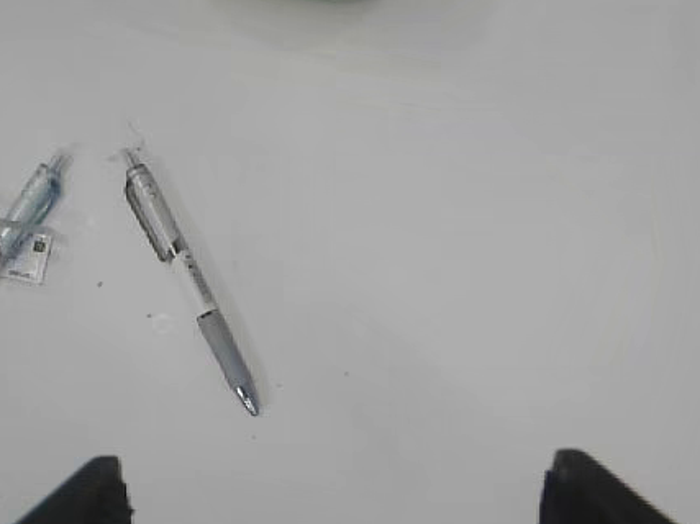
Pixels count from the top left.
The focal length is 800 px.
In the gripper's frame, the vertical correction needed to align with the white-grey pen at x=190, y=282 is 80 mm down.
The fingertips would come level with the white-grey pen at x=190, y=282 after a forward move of 270 mm.
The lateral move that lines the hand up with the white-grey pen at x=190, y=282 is 65 mm to the left.
